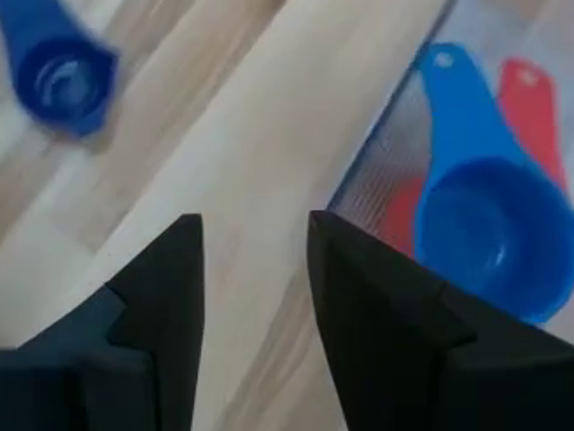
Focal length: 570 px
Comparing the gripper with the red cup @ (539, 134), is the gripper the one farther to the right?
no
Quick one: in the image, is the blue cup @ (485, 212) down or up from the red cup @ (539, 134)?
down
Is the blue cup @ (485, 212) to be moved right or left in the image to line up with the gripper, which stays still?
left
